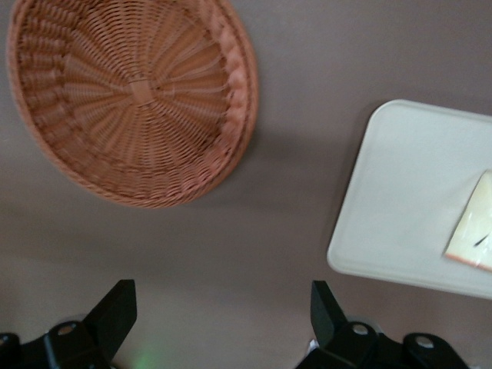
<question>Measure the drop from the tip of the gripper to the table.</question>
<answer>10.8 inches</answer>
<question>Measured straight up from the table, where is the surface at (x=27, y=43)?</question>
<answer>1.7 inches</answer>
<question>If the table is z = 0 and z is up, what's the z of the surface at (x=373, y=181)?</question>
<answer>0.0 inches</answer>
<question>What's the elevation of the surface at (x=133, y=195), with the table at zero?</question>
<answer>1.7 inches</answer>
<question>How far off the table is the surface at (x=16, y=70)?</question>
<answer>2.0 inches</answer>
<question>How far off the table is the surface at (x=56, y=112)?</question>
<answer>0.9 inches</answer>
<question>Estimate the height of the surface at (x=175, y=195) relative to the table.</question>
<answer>1.9 inches</answer>
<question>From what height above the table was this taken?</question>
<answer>16.1 inches</answer>
